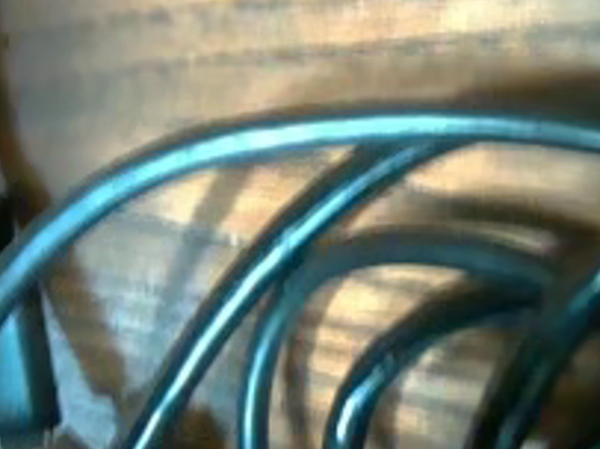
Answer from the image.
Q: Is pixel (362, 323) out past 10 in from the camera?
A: no
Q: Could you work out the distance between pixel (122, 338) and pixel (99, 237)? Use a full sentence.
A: As the crow flies, pixel (122, 338) to pixel (99, 237) is 0.6 in.
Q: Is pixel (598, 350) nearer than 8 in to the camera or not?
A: yes
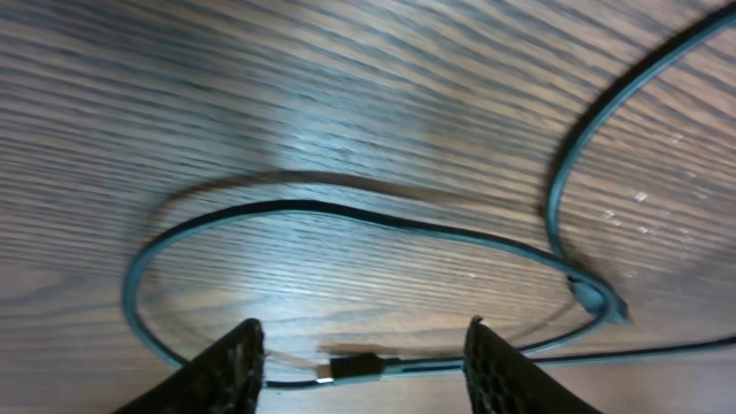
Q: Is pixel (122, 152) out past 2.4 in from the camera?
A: yes
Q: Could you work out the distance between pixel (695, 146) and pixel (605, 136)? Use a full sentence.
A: As the crow flies, pixel (695, 146) to pixel (605, 136) is 1.2 in.
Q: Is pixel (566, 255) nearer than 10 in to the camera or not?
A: yes
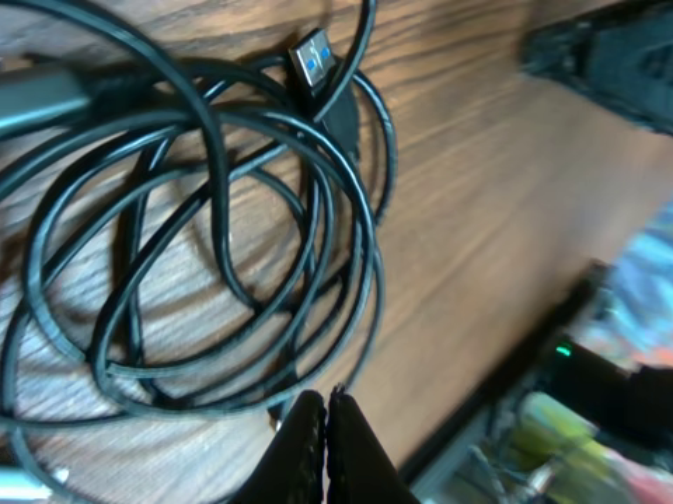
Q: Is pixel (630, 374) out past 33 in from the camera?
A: no
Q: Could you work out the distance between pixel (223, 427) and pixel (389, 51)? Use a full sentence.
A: As the crow flies, pixel (223, 427) to pixel (389, 51) is 6.6 in.
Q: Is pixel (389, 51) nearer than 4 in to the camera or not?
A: no
